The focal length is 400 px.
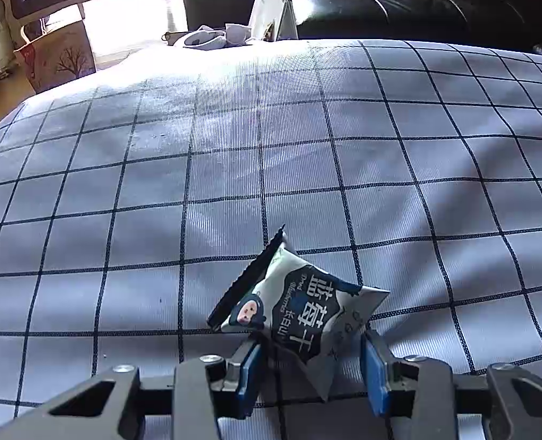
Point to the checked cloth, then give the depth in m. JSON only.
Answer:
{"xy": [201, 195], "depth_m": 0.210}

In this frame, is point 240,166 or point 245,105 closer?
point 240,166

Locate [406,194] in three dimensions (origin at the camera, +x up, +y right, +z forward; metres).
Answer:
(0.014, 0.070, 0.200)

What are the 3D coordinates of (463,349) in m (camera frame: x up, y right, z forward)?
(-0.054, 0.080, 0.148)

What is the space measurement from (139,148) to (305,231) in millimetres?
119

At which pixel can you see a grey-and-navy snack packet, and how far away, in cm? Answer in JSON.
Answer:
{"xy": [295, 310], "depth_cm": 13.4}

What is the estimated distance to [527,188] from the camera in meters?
0.199

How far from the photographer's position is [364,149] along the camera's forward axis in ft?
0.726

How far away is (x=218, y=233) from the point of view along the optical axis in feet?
0.636

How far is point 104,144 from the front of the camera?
242 mm

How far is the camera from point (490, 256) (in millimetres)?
174

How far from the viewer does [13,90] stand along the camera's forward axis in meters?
1.762

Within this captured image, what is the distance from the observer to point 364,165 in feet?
0.702

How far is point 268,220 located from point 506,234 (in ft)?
0.404

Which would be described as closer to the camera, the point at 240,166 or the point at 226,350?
the point at 226,350

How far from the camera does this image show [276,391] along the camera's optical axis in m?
0.146

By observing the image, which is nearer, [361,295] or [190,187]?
[361,295]

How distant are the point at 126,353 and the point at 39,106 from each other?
234 millimetres

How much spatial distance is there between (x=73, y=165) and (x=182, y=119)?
0.253 ft
